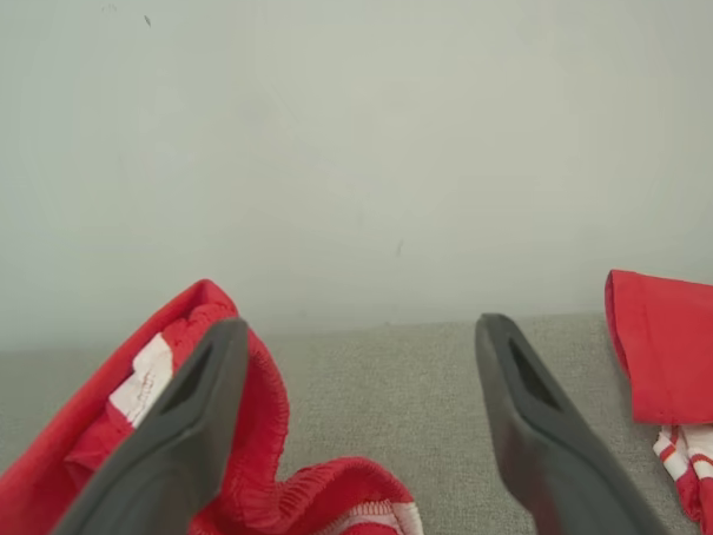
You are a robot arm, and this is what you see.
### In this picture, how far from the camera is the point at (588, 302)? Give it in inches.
21.1

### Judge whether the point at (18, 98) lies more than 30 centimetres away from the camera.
yep

